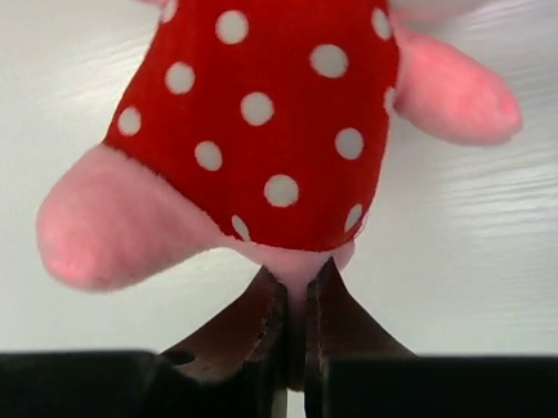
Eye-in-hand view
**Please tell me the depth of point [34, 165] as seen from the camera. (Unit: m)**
About 0.283m

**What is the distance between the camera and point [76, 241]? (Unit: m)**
About 0.116m

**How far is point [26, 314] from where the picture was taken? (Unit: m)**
About 0.312m

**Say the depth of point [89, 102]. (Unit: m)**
About 0.266m

